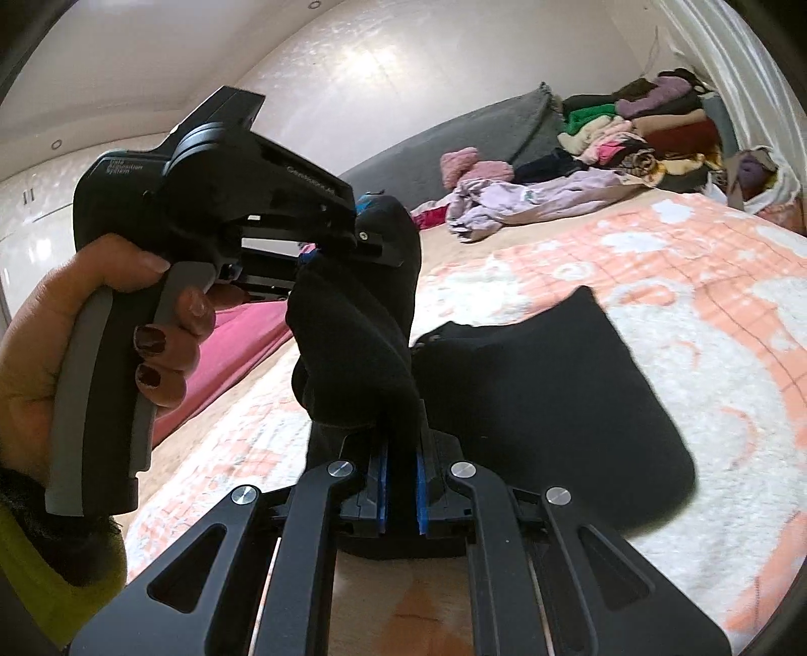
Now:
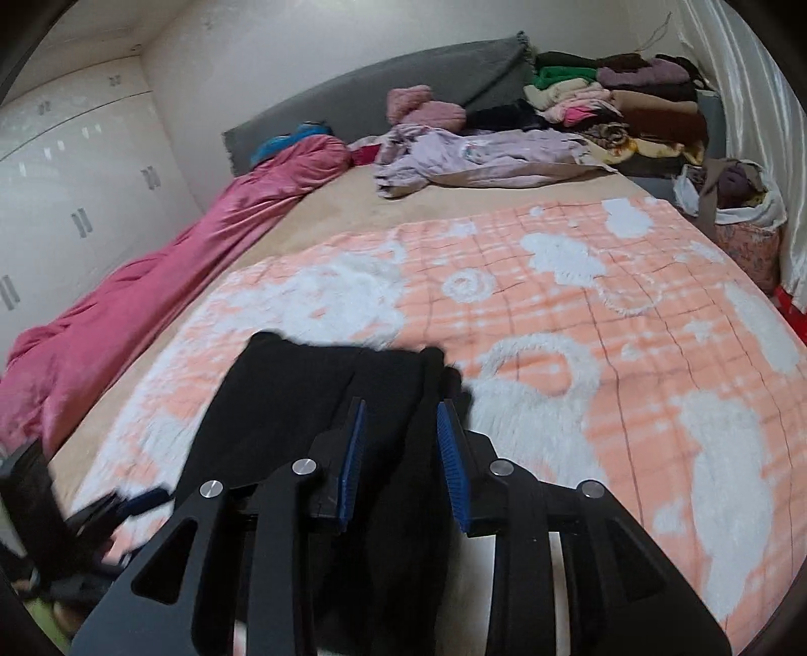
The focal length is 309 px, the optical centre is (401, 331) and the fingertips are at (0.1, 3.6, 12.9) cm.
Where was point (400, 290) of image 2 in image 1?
[518, 285]
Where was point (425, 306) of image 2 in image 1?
[544, 287]
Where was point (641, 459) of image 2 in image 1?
[742, 319]
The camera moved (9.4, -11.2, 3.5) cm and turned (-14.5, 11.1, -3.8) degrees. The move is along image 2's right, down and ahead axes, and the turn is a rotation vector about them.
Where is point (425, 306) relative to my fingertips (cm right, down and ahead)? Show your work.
In image 1: (544, 287)
Lens distortion: small
Corrected for the turn = (544, 287) rotated by (14.5, -11.1, 3.8) degrees = (488, 216)
Parallax in y = 216 - 306 = -90 px
Pixels from centre = 216 - 331 = -115 px
Depth = (focal length · move down - pixels from centre · move ahead) / parallax = (309 · (-11.2) - (-115) · 3.5) / (-90) = (-3460.8 - (-402.5)) / (-90) = -3058.3 / (-90) = 34.0 cm
Right of the camera = (x - centre x) · depth / focal length = (425 - 401) · 34.0 / 309 = 2.6 cm
Down from the camera = (y - centre y) · depth / focal length = (306 - 331) · 34.0 / 309 = -2.8 cm
Offset = (right, down, depth) - fingertips = (2.6, -2.8, 34.0) - (0.1, 3.6, 12.9) = (2.5, -6.4, 21.1) cm
Would closing now pinch that exact spot? no
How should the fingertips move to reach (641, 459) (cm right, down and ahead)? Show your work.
In image 1: (742, 319)
Lens distortion: too large to triangulate
Depth by eye ≈ 13.9 cm
Right of the camera ≈ 15.3 cm
Down from the camera ≈ 8.1 cm
Offset = (right, down, depth) - fingertips = (15.3, 8.1, 13.9) - (0.1, 3.6, 12.9) = (15.2, 4.5, 1.0) cm
Would closing now pinch that exact spot? no
